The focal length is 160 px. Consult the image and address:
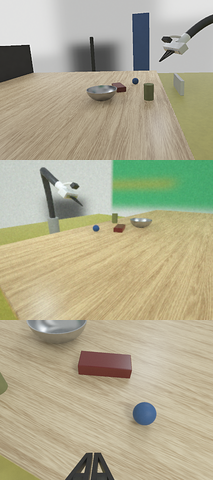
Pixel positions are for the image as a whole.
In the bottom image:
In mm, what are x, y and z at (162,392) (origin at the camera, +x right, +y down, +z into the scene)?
(117, -16, 333)

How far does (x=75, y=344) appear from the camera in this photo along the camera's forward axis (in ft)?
1.365

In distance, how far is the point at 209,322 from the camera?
1.790ft

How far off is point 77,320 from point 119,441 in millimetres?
355

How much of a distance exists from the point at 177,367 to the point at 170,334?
0.486ft

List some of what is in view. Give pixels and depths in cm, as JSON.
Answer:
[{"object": "bowl", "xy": [57, 328], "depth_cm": 44.7}, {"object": "ball", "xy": [144, 413], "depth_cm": 25.4}, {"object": "block", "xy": [104, 364], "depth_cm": 33.3}]

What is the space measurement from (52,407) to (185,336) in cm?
43.3

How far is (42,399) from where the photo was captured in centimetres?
30.0

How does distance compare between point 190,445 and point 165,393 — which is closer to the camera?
point 190,445

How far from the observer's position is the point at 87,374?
1.130 feet

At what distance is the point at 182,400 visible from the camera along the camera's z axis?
32.3cm

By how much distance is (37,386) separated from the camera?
31.9 centimetres

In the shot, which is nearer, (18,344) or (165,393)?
(165,393)

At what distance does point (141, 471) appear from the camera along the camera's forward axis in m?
0.234

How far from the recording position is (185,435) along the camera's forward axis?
0.276 m

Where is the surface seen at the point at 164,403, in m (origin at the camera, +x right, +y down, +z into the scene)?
(0.116, 0.006, 0.316)

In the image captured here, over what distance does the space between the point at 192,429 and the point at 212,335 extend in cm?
37.1
